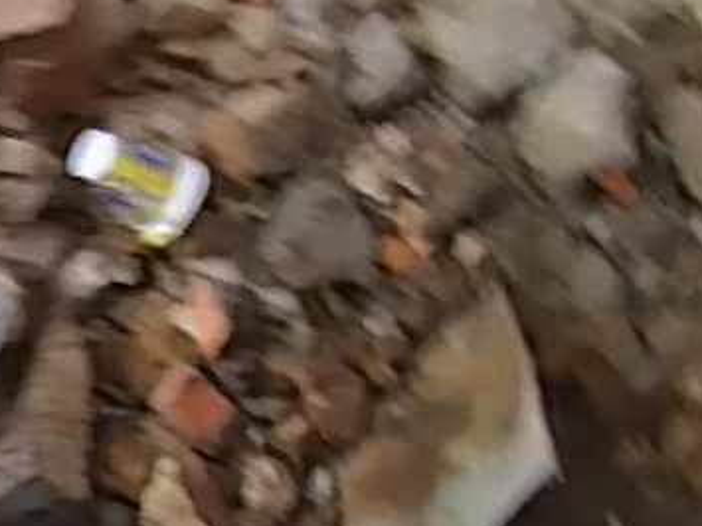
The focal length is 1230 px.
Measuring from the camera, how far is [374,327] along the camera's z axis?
3.601ft

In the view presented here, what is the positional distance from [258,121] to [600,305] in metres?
0.32

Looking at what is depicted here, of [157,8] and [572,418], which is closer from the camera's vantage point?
[157,8]

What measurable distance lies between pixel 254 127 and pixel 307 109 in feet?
0.15

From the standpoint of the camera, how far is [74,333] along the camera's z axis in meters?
1.07

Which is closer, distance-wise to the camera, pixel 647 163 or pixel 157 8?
pixel 157 8

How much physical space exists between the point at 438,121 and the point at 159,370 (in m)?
0.33

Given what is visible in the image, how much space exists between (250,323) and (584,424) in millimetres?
297

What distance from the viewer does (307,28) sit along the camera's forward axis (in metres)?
0.99

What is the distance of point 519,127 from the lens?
100.2 centimetres

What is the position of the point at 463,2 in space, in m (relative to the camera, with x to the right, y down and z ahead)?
(0.090, -0.208, 0.992)

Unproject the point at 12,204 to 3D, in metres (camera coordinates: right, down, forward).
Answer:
(-0.268, -0.046, 0.955)

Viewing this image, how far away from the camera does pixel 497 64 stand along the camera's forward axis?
99.6 cm

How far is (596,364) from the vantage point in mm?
1060

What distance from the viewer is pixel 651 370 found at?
1053 millimetres

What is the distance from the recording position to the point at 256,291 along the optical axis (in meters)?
1.07

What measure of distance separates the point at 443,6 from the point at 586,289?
26.2 cm

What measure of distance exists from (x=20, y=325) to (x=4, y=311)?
6.3 cm

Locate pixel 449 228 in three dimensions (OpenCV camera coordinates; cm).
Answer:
(8.2, -3.0, 105.3)

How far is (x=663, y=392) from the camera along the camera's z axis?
3.438 feet

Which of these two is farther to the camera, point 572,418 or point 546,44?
point 572,418
